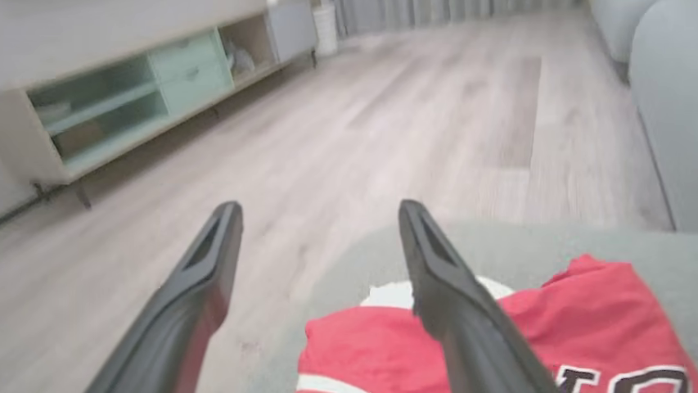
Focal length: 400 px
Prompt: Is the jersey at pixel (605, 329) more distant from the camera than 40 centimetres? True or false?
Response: false

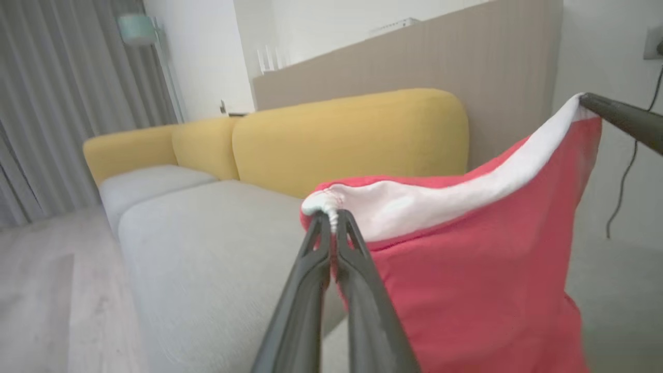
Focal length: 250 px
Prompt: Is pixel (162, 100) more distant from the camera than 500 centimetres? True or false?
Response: false

